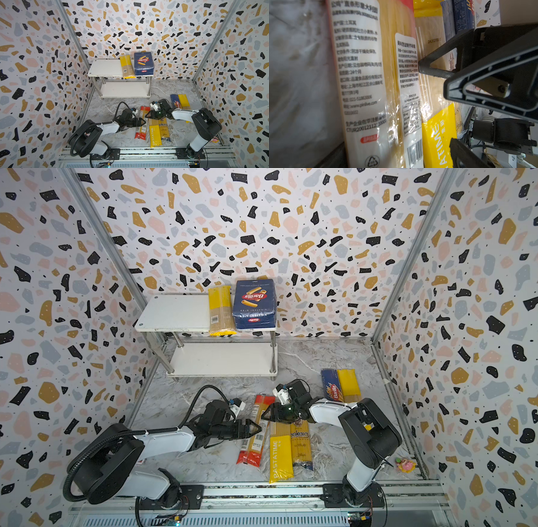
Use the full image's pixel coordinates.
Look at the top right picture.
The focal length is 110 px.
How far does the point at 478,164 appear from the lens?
2.62 inches

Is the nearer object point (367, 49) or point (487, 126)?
point (367, 49)

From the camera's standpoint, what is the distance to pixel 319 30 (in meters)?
0.082

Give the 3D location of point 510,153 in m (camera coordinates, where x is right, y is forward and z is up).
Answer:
(0.308, 0.320, -0.186)

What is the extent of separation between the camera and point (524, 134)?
0.297 metres

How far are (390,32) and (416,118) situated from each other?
0.084 meters

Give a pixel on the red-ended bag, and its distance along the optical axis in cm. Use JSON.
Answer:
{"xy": [364, 67], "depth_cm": 8.0}

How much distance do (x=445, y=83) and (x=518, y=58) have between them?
0.048m

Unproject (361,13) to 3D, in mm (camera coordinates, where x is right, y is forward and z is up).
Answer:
(-31, 78, 47)

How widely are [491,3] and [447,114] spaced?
60.0 centimetres

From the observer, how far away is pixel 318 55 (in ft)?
0.267

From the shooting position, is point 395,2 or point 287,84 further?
point 395,2

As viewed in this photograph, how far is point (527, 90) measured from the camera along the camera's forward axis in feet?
0.278

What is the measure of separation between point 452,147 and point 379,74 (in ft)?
0.269

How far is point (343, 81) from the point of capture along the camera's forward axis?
0.075 metres

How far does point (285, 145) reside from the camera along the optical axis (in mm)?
67

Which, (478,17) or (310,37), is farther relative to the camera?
(478,17)

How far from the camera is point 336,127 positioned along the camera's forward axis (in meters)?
0.090
